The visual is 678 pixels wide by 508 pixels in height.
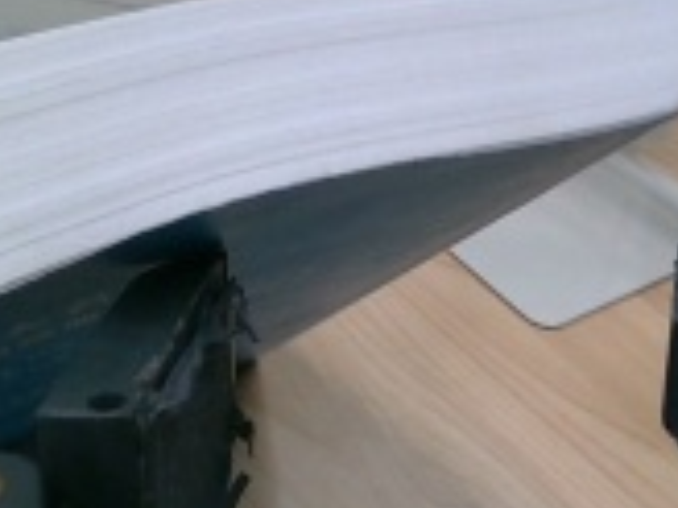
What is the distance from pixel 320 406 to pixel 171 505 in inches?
9.33

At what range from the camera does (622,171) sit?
44.0cm

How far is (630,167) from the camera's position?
1.454ft

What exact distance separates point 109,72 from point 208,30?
11 mm

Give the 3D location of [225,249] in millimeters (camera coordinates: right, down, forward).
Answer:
(-12, 0, 100)

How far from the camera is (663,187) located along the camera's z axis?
428mm

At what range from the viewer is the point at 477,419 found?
12.09 inches

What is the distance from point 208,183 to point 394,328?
10.21 inches

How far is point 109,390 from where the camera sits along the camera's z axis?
0.231ft

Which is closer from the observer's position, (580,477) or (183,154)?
(183,154)

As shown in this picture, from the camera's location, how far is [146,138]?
8.6 centimetres

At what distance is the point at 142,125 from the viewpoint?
0.086 m

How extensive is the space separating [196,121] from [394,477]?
217mm

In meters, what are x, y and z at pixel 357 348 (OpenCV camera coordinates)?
(0.007, 0.035, 0.331)

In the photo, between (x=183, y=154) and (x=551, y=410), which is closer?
(x=183, y=154)

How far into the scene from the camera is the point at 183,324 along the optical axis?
0.082 m

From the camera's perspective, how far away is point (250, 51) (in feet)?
0.296

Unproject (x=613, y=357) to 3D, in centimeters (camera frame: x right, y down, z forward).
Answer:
(10.4, 3.9, 33.4)

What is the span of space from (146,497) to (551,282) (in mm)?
314
